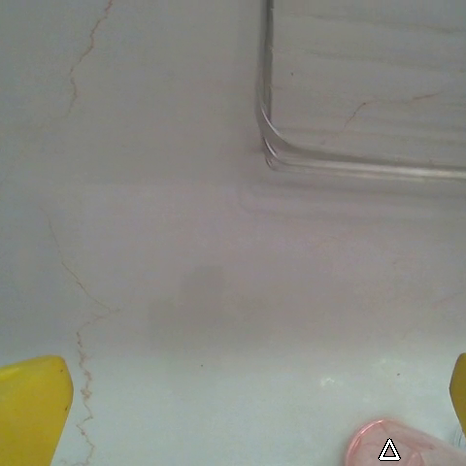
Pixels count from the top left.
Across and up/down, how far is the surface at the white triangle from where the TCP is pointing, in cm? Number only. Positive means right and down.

(+9.3, +18.1)

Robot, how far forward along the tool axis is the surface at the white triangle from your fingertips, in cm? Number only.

10.5

